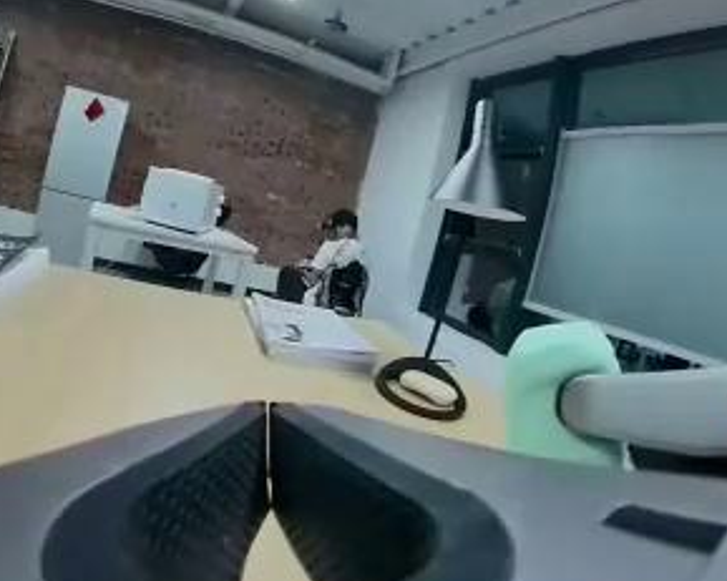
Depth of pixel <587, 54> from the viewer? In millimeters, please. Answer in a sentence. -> Measured from the camera, pixel <587, 54> is 2426 millimeters away.
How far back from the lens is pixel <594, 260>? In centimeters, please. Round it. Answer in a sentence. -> From the lens, pixel <594, 260> is about 243 centimeters away.
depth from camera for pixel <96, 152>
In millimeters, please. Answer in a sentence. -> Seen from the camera, pixel <96, 152> lies at a depth of 2320 millimeters.
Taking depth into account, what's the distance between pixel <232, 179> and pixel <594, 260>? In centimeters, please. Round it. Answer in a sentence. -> As the crow flies, pixel <232, 179> to pixel <594, 260> is 319 centimeters.
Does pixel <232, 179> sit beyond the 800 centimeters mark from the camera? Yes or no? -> no
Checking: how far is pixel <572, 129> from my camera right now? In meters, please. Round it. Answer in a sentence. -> Seen from the camera, pixel <572, 129> lies at a depth of 2.63 meters.
